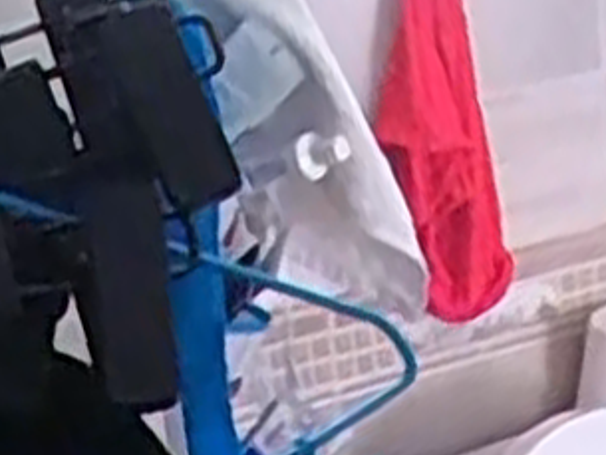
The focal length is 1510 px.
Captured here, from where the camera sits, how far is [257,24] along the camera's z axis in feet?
3.219

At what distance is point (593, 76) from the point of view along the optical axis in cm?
146.0

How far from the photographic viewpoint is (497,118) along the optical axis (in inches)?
54.56

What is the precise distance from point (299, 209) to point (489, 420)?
0.531 m

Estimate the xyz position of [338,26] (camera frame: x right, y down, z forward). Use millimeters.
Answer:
(31, -175, 1313)

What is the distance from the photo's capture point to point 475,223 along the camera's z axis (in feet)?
4.534

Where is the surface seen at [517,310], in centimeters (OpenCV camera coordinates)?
(21.2, 8.3, 149.0)

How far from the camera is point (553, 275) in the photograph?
4.910 ft

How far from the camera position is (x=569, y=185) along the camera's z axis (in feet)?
4.839

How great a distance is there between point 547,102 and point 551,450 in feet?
1.114

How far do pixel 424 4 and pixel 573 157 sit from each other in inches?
11.23

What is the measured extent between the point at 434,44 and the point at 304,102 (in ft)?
1.071

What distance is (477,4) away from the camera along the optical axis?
1.320 metres

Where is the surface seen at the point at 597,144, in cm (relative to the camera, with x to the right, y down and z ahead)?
(29.1, -8.3, 148.4)

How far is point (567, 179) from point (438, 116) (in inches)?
8.76

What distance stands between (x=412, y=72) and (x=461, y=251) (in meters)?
0.194

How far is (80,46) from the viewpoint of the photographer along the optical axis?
0.437m

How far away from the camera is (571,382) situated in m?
1.484
